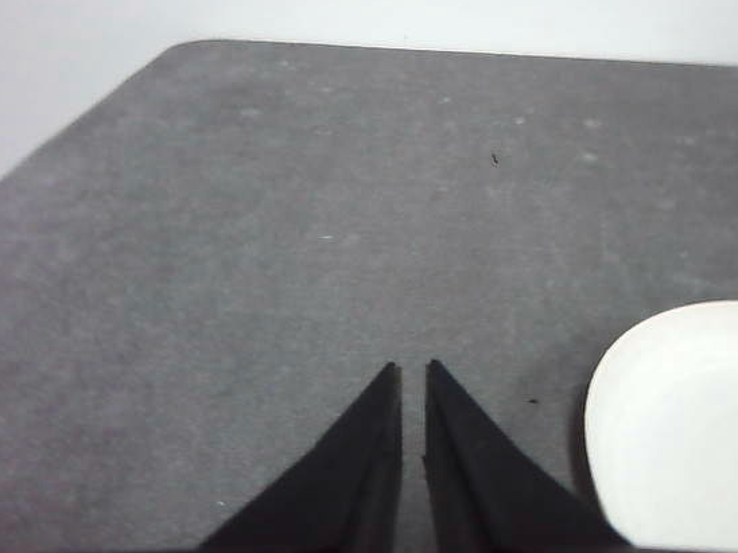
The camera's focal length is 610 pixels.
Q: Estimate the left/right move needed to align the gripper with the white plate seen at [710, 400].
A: 0.133 m right.
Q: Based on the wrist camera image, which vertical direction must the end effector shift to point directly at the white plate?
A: Down.
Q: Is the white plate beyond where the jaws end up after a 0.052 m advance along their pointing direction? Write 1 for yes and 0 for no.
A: 1
